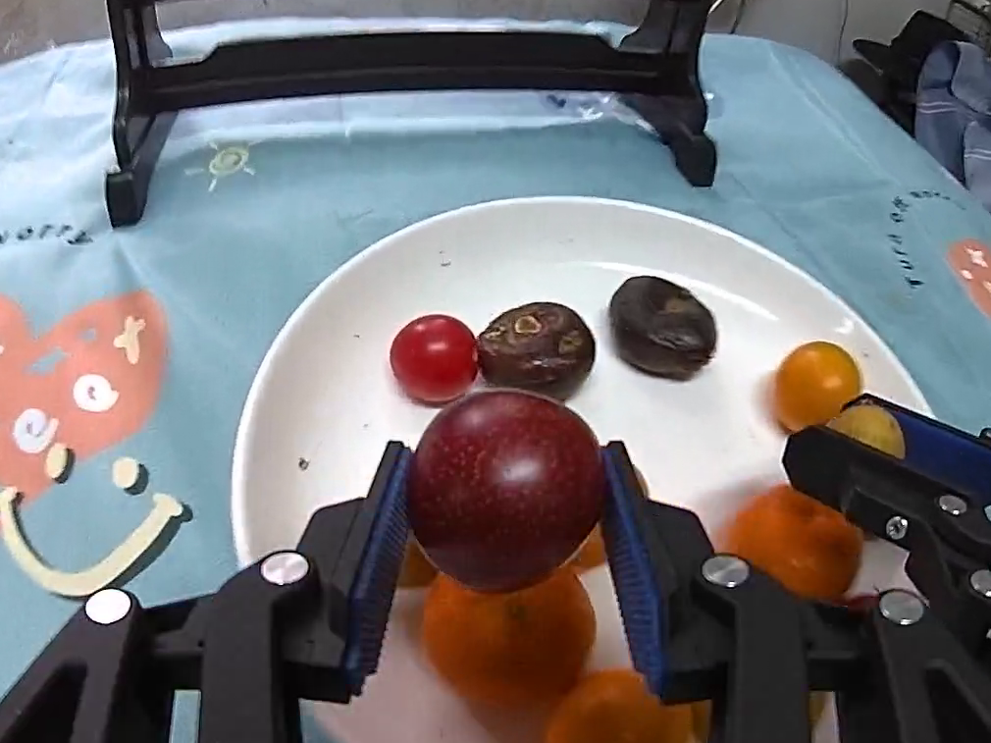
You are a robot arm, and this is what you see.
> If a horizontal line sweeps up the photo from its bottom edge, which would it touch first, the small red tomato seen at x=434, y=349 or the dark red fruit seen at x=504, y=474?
the dark red fruit
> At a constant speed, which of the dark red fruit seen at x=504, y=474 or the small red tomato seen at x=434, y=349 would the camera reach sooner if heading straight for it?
the dark red fruit
